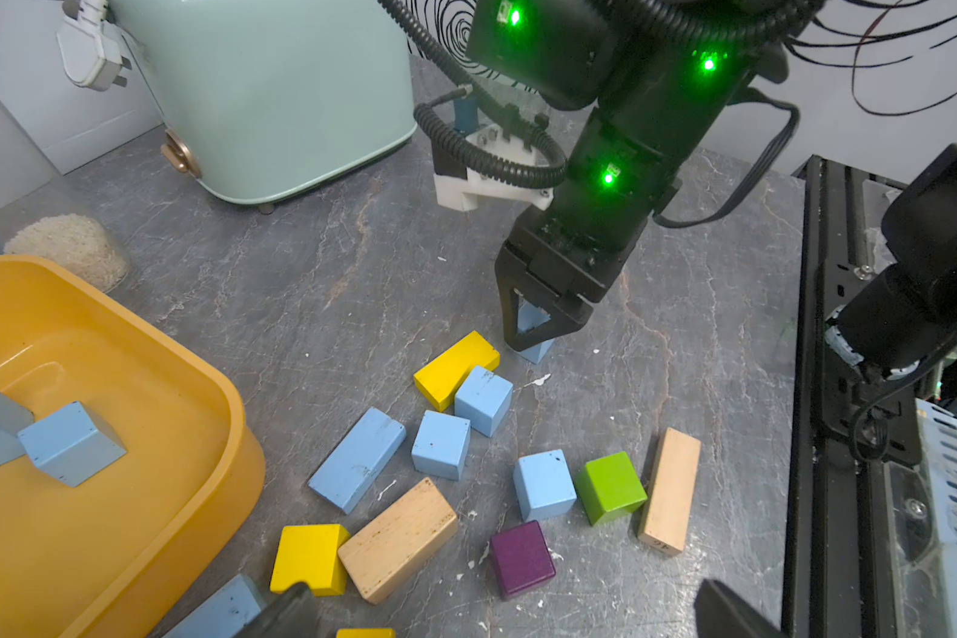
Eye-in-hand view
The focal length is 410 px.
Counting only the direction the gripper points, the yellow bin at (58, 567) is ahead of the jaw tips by nine centimetres.
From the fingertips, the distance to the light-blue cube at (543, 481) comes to fifteen centimetres.
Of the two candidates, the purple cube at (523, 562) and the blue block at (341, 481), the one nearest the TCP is the purple cube.
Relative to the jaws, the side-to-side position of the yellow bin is twenty-five centimetres left.
